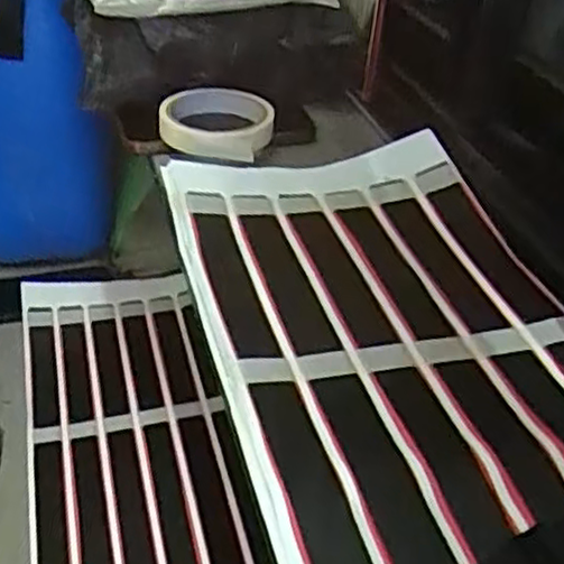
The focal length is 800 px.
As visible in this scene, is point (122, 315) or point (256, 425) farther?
point (122, 315)

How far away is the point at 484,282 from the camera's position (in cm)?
51.1

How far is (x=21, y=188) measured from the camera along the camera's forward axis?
0.952 meters

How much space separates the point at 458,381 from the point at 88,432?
0.456 metres

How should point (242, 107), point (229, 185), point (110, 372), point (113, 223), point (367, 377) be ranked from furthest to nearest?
point (113, 223) > point (110, 372) > point (242, 107) > point (229, 185) > point (367, 377)

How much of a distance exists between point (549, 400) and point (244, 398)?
16.1 cm

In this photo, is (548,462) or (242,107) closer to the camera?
(548,462)

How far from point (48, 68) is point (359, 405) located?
56.7 cm

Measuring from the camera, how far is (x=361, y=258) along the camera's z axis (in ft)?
1.766

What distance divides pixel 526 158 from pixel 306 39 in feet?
0.812

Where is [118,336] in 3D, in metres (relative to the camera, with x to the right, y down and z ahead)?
(-0.190, 0.064, 0.917)

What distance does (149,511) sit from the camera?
0.723m

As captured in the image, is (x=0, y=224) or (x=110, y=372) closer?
(x=110, y=372)

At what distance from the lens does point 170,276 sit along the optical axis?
0.955 meters

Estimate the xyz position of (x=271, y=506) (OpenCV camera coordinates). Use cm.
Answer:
(-0.5, 9.9, 36.3)

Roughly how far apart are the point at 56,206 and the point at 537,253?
623 mm

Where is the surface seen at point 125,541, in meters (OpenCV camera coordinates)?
(-0.137, 0.224, 0.699)

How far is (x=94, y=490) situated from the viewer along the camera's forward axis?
74.3 centimetres

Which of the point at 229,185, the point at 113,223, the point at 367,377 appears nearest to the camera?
the point at 367,377

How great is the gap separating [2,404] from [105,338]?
0.475 feet

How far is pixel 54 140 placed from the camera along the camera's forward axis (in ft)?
2.923

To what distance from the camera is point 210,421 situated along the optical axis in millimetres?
804

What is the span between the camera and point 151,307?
93.6 centimetres
